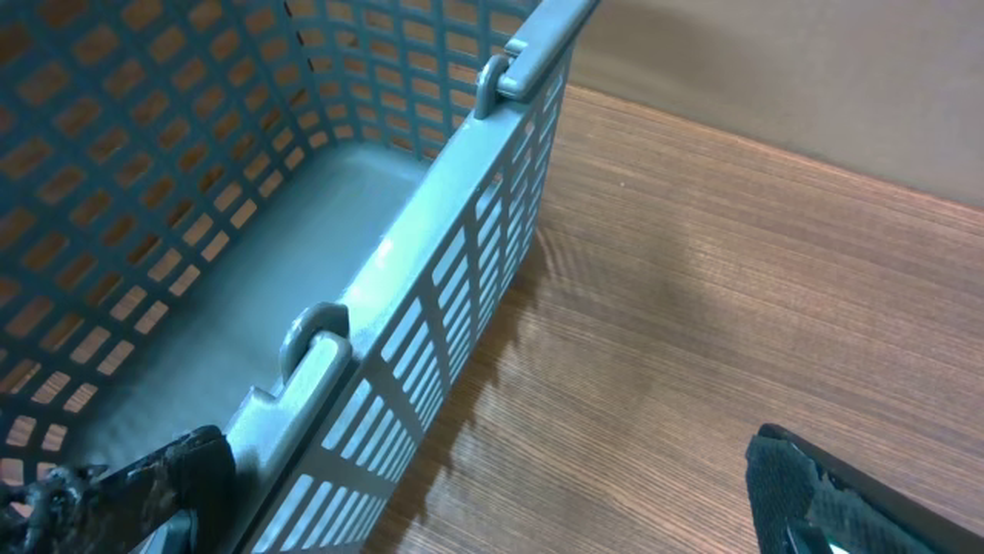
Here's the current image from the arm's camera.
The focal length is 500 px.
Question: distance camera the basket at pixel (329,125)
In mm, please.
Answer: 472 mm

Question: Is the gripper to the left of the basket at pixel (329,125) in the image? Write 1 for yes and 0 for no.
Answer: 0

